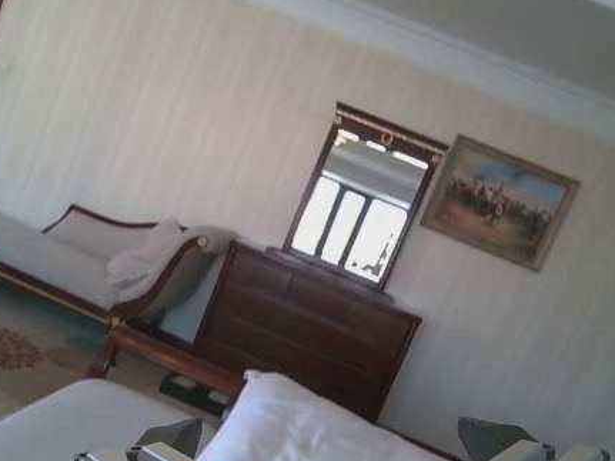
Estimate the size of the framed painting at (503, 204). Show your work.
Real size ≈ 79.6 cm
Edge pixels: (439, 178), (558, 227)
Size in the image = √((558 − 439)² + (227 − 178)²) = 129 px
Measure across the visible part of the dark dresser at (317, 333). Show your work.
Real size ≈ 113.2 cm
Edge pixels: (214, 295), (400, 364)
Size in the image = √((400 − 214)² + (364 − 295)²) = 198 px
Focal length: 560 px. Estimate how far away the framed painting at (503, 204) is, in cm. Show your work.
Depth = focal length × real size / size in the image = 560 × 79.6 / 129 = 345.6 cm
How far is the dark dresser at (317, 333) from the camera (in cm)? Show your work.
Depth = focal length × real size / size in the image = 560 × 113.2 / 198 = 320.2 cm
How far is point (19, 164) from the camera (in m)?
3.768
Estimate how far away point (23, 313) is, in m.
3.255
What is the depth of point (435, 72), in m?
3.470
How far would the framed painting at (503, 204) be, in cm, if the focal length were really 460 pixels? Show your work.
Depth = focal length × real size / size in the image = 460 × 79.6 / 129 = 283.8 cm
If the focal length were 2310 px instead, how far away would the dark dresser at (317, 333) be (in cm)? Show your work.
Depth = focal length × real size / size in the image = 2310 × 113.2 / 198 = 1320.7 cm
